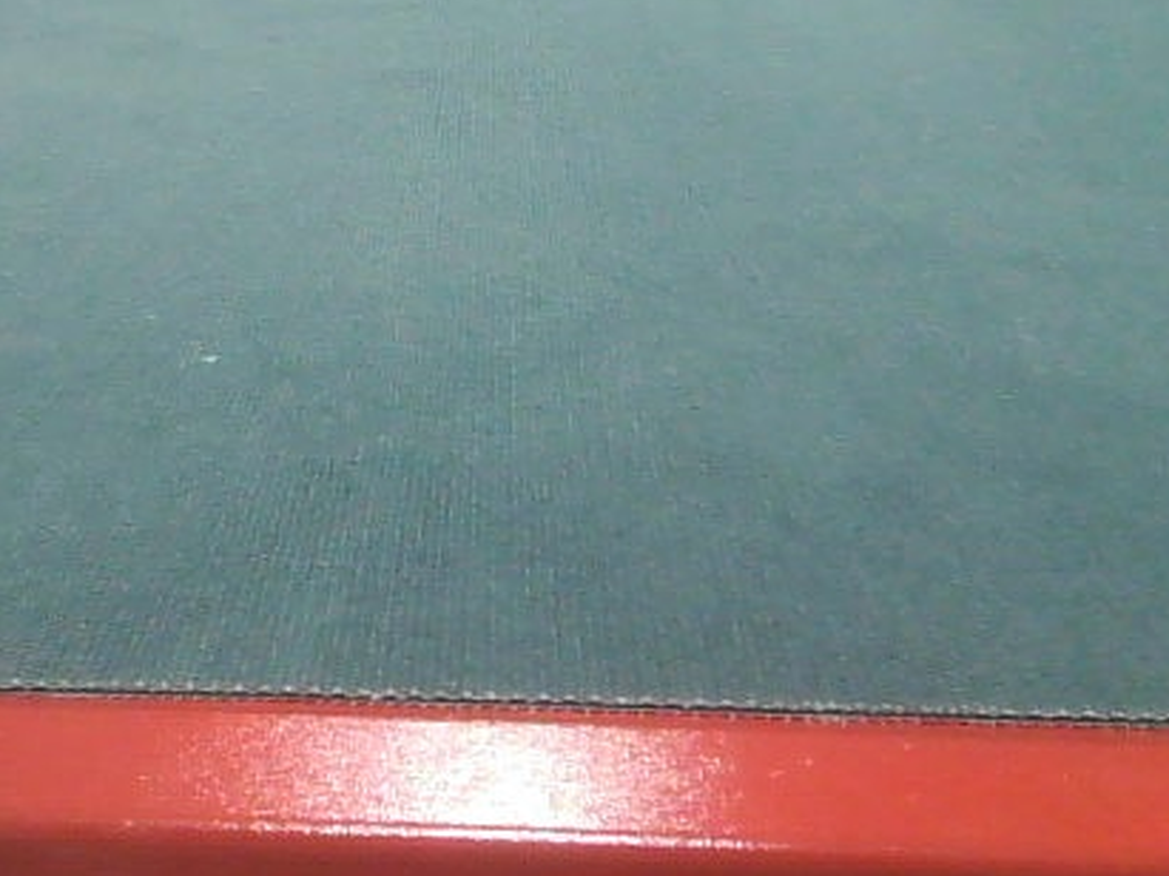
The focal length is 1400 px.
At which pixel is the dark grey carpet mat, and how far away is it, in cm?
(880, 305), 42.9 cm
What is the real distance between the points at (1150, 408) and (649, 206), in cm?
19.0
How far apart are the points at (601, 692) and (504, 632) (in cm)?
2.5
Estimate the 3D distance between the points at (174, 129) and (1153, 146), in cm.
40.0
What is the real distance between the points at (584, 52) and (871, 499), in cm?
41.2
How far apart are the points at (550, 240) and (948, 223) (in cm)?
13.8
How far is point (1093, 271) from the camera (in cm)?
44.8
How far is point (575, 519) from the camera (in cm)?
32.6
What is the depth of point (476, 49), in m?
0.717
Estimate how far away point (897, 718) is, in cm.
26.4
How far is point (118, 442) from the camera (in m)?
0.369
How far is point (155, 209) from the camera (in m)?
0.522
